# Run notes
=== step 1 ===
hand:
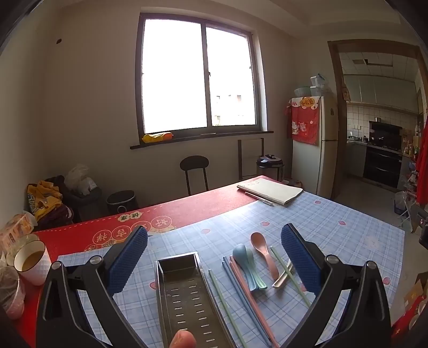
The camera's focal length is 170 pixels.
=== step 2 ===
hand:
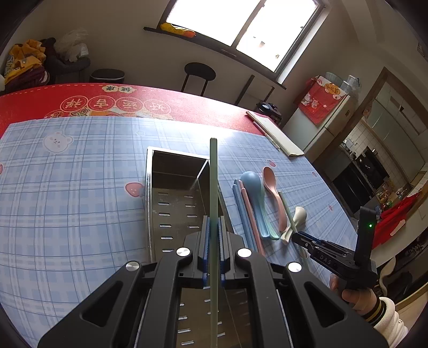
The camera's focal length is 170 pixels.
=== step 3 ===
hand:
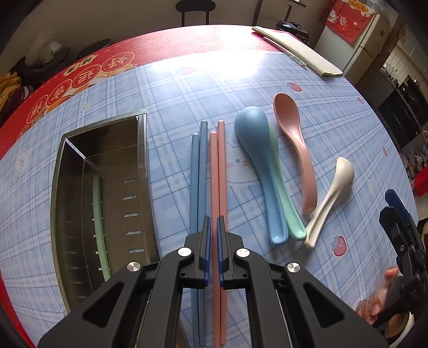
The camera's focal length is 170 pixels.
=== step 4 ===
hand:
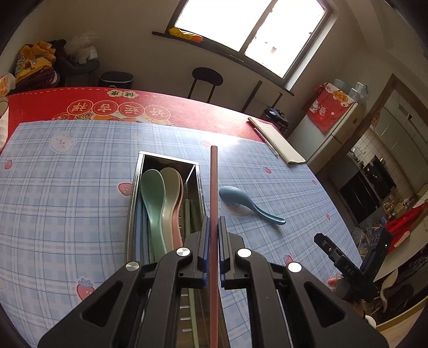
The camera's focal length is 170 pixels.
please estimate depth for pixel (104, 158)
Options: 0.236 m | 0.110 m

0.236 m

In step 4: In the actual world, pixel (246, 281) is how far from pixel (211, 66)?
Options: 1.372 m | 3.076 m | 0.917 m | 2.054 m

1.372 m

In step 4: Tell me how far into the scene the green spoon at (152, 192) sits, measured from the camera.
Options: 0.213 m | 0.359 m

0.213 m

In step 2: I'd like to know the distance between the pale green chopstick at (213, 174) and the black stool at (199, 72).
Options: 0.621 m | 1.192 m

1.192 m

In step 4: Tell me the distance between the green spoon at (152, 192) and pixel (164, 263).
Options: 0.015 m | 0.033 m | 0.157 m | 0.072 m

0.157 m

